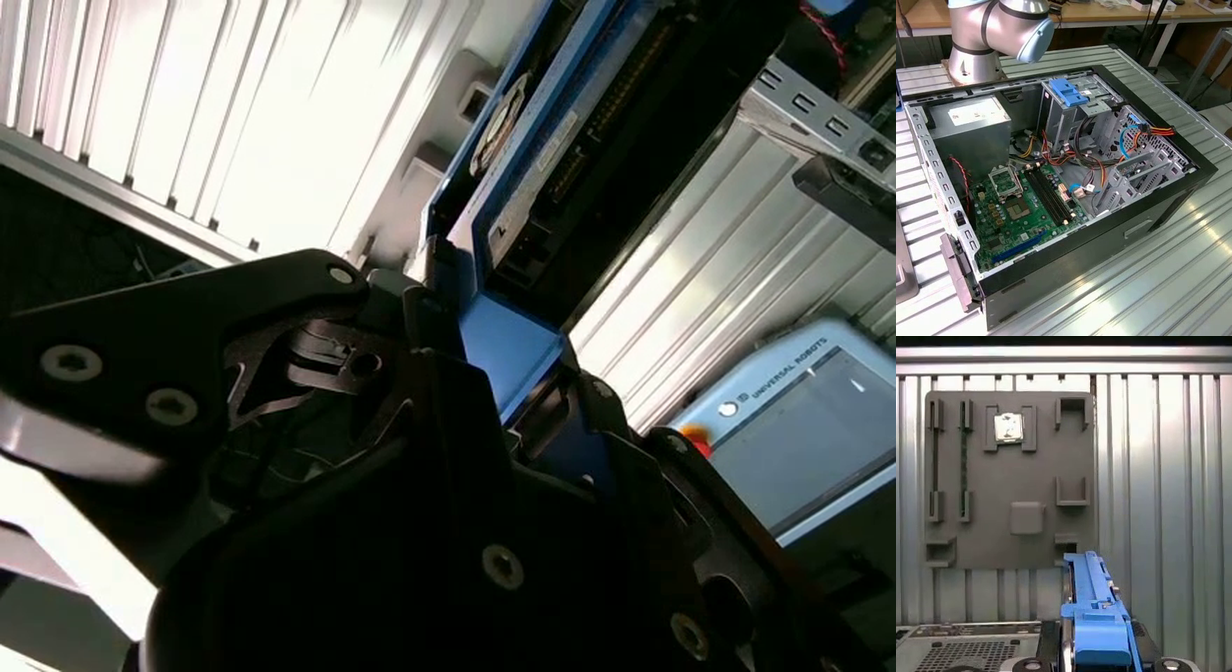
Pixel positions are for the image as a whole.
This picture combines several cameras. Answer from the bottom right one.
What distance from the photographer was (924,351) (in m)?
0.480

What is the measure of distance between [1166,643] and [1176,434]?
0.876ft

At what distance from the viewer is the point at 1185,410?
19.43 inches

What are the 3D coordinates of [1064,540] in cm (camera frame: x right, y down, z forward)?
(0.1, 4.1, 45.0)

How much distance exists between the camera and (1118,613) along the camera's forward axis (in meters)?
0.142

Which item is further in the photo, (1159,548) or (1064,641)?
(1159,548)

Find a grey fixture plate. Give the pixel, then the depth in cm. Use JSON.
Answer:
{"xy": [1012, 477], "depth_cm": 47.9}

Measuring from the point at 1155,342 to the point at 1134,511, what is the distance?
1.028m

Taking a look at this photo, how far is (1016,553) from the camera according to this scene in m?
0.484

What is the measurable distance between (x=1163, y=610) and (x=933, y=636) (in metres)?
0.278

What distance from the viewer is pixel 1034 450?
0.472 metres

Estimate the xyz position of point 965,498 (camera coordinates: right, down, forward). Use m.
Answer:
(-0.116, -0.007, 0.459)

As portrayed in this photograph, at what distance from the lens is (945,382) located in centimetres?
48.2

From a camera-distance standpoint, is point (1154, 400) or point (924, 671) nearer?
point (924, 671)

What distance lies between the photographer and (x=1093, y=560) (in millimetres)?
218

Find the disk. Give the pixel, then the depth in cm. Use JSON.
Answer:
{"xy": [1092, 612], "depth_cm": 14.0}

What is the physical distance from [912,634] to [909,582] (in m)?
0.072

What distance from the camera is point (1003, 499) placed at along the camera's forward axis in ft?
1.574

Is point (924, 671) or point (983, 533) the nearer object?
point (924, 671)
